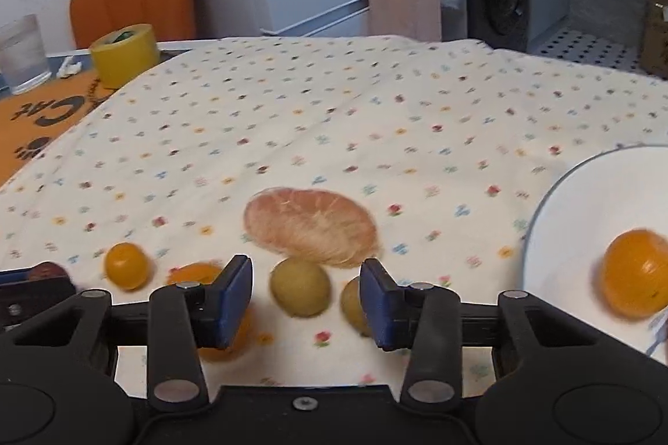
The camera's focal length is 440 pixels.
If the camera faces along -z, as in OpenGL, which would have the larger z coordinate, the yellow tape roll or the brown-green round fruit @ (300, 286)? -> The brown-green round fruit
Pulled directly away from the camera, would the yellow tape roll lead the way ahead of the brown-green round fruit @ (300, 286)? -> Yes
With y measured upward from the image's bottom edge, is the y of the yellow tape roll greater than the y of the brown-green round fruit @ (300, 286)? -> Yes
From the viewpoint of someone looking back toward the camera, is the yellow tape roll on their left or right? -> Right
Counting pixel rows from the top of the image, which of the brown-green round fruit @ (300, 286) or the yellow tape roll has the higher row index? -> The brown-green round fruit
